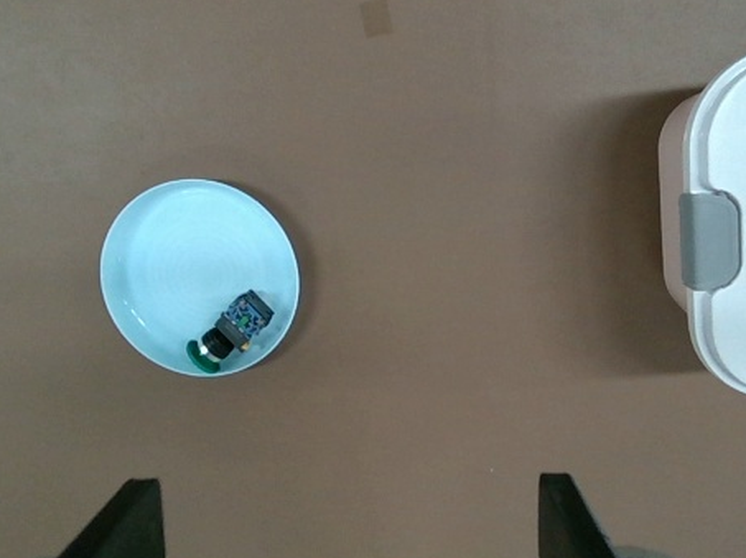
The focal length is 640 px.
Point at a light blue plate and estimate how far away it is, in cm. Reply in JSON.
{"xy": [195, 244], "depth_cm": 58.9}
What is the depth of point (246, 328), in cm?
57.2
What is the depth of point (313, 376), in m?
0.608
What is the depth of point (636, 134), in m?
0.551
